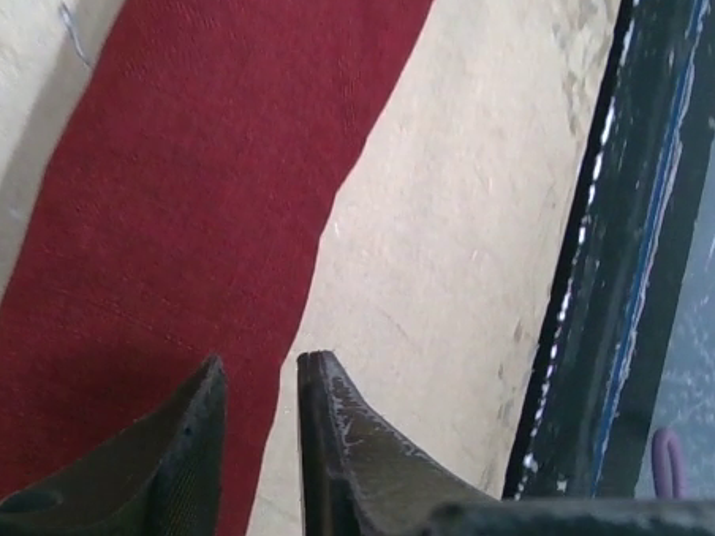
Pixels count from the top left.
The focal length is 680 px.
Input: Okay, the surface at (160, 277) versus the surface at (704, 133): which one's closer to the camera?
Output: It's the surface at (160, 277).
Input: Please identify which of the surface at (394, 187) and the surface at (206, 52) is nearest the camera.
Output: Closer: the surface at (206, 52)
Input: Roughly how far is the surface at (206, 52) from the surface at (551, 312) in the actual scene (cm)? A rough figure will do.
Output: Just about 22 centimeters.
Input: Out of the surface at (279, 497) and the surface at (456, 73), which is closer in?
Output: I'd say the surface at (279, 497).
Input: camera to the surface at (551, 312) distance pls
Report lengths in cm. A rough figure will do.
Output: Estimated at 33 centimeters.
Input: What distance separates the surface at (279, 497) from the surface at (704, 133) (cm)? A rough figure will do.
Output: Estimated: 33 centimeters.
